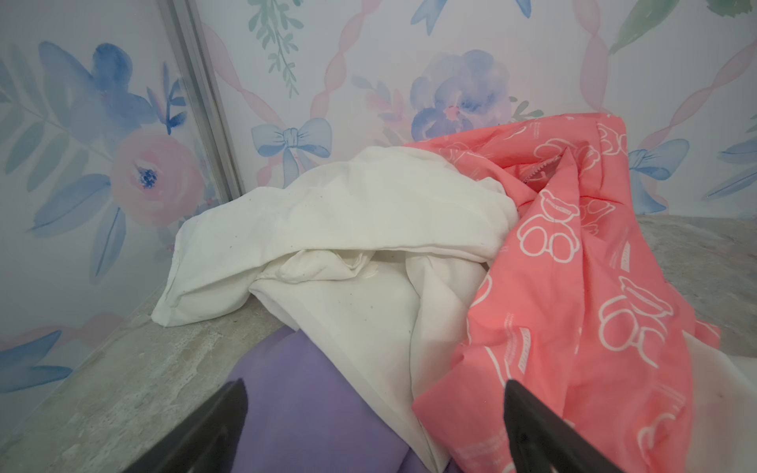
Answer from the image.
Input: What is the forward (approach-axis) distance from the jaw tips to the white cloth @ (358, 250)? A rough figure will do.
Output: Around 14 centimeters.
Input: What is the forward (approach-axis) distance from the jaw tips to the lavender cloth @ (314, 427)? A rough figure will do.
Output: Around 3 centimeters.
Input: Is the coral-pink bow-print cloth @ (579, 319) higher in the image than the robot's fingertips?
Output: Yes.
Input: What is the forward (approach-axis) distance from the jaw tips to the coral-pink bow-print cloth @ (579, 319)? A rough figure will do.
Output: Around 6 centimeters.
